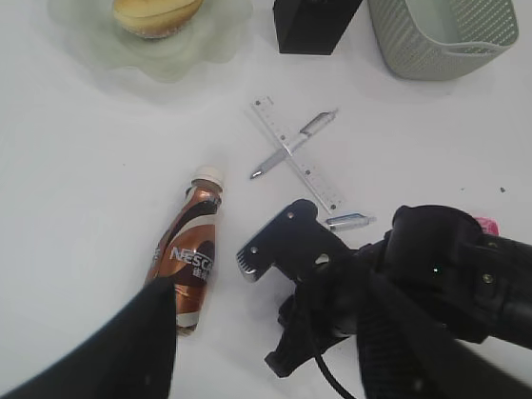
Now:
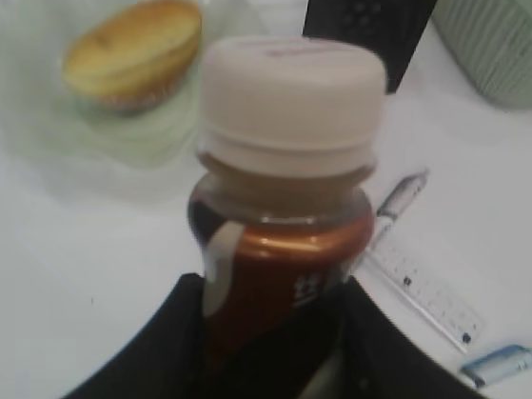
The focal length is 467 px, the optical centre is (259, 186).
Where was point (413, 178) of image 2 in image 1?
[326, 114]
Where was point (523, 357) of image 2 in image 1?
[359, 220]
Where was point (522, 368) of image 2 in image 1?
[357, 224]
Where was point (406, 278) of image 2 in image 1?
[307, 171]
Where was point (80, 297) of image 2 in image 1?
[117, 154]
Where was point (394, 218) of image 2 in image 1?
[309, 136]
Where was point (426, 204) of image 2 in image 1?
[331, 130]
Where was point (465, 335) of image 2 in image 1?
[333, 205]
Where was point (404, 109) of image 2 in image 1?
[333, 65]
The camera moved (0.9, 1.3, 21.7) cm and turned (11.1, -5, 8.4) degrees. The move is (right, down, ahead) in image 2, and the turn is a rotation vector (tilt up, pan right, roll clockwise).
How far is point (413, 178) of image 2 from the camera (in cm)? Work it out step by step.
Match in image 1: (326, 114)
Lens distortion: small
Without the rotation = (326, 114) rotated by (-11.1, 5, -8.4) degrees = (362, 192)
Parallax in x = 362 - 413 = -51 px
Pixels from centre = 362 - 259 = 103 px
Depth = (focal length * move right - pixels from centre * move ahead) / parallax = (467 * 0.9 - 103 * 21.7) / (-51) = (420.3 - 2235.1) / (-51) = -1814.8 / (-51) = 35.6 cm
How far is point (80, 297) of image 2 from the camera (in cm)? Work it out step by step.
Match in image 1: (117, 154)
Lens distortion: small
Without the rotation = (117, 154) rotated by (-11.1, 5, -8.4) degrees = (163, 262)
Parallax in x = 163 - 80 = 83 px
Pixels from centre = 163 - 259 = -96 px
Depth = (focal length * move right - pixels from centre * move ahead) / parallax = (467 * 0.9 - (-96) * 21.7) / 83 = (420.3 - (-2083.2)) / 83 = 2503.5 / 83 = 30.2 cm
